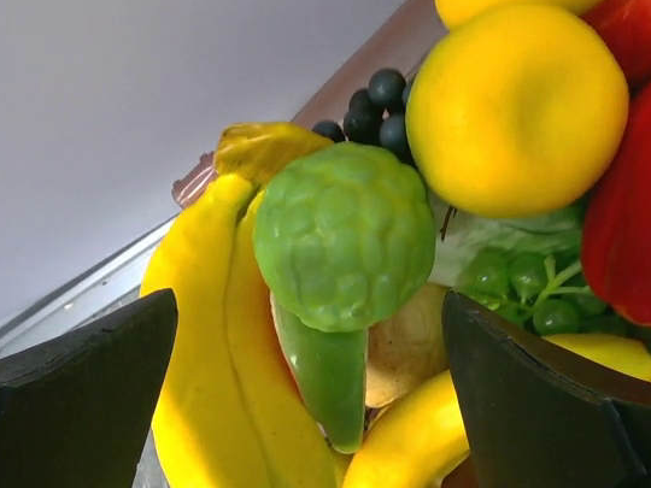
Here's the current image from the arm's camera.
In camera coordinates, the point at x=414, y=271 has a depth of 17 centimetres.
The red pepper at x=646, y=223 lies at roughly 15 centimetres from the camera.
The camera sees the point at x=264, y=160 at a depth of 20 centimetres.
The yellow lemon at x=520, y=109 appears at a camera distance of 15 centimetres.
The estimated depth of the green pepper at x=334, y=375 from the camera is 21 centimetres.
